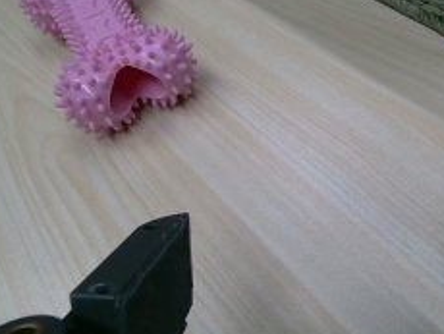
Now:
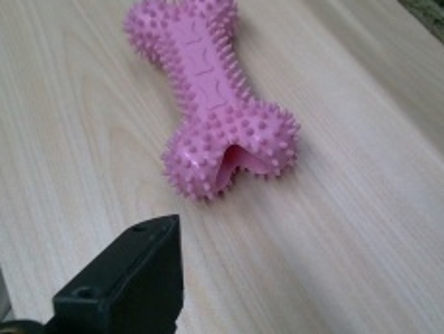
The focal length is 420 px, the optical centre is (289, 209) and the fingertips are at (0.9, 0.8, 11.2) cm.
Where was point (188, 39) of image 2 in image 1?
out of view
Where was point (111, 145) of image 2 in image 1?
[16, 113]
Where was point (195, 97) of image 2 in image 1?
[86, 35]
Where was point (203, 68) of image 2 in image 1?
[93, 12]
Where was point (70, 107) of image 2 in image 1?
out of view
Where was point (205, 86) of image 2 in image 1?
[96, 25]
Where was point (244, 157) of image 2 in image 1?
[141, 83]
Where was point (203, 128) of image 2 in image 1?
[92, 55]
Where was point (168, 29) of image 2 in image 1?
out of view
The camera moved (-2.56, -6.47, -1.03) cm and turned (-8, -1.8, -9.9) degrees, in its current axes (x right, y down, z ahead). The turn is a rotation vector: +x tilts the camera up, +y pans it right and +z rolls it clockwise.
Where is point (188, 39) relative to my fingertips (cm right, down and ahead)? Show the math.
Match in image 1: out of view, so can't triangulate
Depth ~ 19.2 cm
Right of the camera = (x - centre x) * depth / focal length = (188 - 289) * 19.2 / 420 = -4.6 cm
Down from the camera = (y - centre y) * depth / focal length = (39 - 209) * 19.2 / 420 = -7.8 cm
Offset = (right, down, depth) - fingertips = (-4.6, -7.8, 19.2) - (0.9, 0.8, 11.2) = (-5.5, -8.6, 8.0) cm
Would closing now pinch that exact spot? no
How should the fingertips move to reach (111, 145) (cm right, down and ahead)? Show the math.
Match in image 1: (16, 113)
Lens distortion: small
Without the rotation = (16, 113) rotated by (8, 1.8, 9.9) degrees = (47, 5)
Disparity in y = 5 - 145 = -140 px
Pixels from centre = 5 - 209 = -204 px
Depth = (focal length * move down - pixels from centre * move ahead) / disparity = (420 * (-6.47) - (-204) * (-1.03)) / (-140) = (-2717.4 - 210.12) / (-140) = -2927.52 / (-140) = 20.9 cm
Right of the camera = (x - centre x) * depth / focal length = (111 - 289) * 20.9 / 420 = -8.9 cm
Down from the camera = (y - centre y) * depth / focal length = (145 - 209) * 20.9 / 420 = -3.2 cm
Offset = (right, down, depth) - fingertips = (-8.9, -3.2, 20.9) - (0.9, 0.8, 11.2) = (-9.8, -4.0, 9.7) cm
Would closing now pinch that exact spot? no
